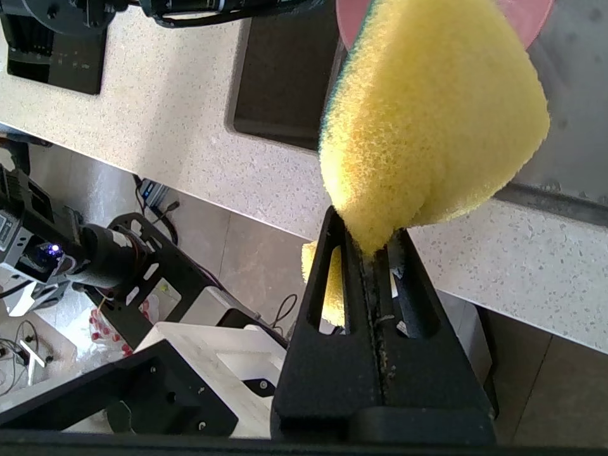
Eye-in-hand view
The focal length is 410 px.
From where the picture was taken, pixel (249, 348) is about 455 millimeters away.
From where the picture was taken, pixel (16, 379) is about 3054 millimeters away.
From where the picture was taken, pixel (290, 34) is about 590 millimeters away.
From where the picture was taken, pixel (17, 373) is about 3061 millimeters away.
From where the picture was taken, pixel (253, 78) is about 557 millimeters away.
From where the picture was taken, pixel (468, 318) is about 1020 millimeters away.
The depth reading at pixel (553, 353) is 1145 millimeters.
